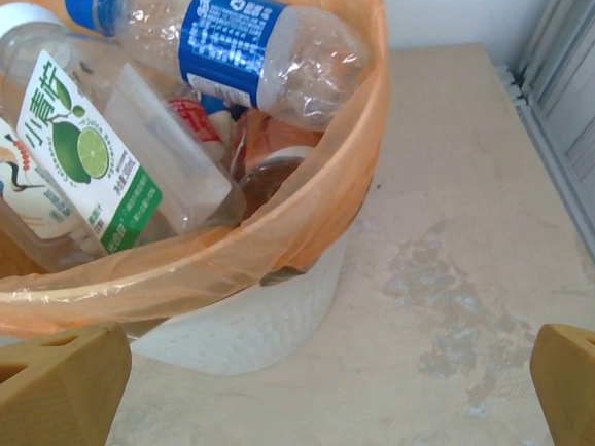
(1) Which half of the picture (right or left) would you mask so that the green-labelled bottle @ x=93, y=158 stays visible?
Solution: right
(2) If the green-labelled bottle @ x=93, y=158 were mistakenly moved to exactly where the blue-labelled bottle @ x=247, y=45 is, would it shift to the left or right?
Solution: right
